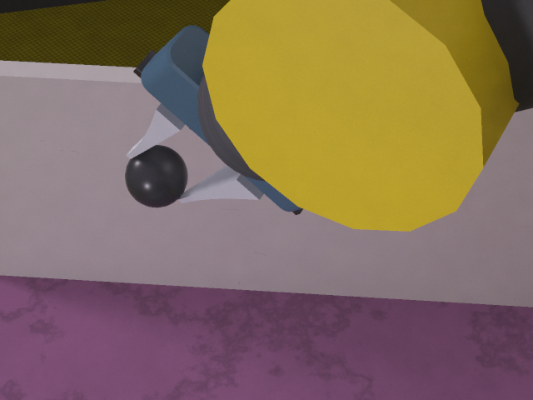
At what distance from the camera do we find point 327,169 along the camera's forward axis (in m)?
0.350

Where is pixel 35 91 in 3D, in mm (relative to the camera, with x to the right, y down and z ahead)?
(-192, -90, 804)

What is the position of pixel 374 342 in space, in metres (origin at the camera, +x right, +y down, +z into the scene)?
(0.103, 0.137, 0.929)

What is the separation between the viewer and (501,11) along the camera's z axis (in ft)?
1.005

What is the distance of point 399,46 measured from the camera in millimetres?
299

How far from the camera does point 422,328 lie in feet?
3.088

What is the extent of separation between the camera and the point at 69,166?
2.834 feet

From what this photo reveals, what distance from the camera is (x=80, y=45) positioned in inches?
98.61

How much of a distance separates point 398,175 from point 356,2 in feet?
0.220

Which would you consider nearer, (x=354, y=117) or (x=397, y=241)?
(x=354, y=117)

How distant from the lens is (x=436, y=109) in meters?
0.307

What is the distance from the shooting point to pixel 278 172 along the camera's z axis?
1.194 feet

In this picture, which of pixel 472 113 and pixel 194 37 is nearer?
pixel 472 113

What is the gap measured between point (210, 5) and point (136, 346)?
1842mm

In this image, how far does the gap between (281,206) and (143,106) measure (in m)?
0.325

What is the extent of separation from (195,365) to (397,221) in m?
0.589

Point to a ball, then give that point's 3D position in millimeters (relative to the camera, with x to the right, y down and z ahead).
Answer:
(156, 177), at (-67, -14, 595)

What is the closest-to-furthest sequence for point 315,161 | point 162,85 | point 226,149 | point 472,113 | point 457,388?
1. point 472,113
2. point 315,161
3. point 226,149
4. point 162,85
5. point 457,388
